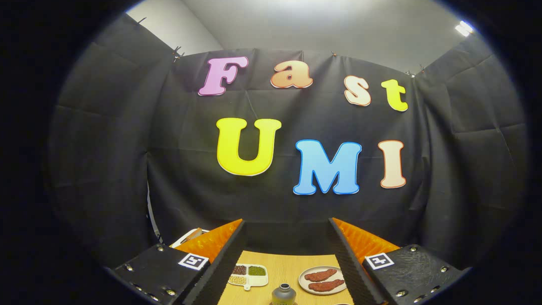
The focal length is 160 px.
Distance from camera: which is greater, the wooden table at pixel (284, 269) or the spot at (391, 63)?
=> The spot at (391, 63), I'd say.
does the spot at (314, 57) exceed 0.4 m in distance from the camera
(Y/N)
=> Y
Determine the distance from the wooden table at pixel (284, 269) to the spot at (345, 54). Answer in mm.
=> Approximately 1493 mm.
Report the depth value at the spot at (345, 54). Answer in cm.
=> The spot at (345, 54) sits about 88 cm away.
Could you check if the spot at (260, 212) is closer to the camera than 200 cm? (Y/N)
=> Y
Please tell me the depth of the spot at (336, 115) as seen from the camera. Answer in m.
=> Roughly 0.77 m.
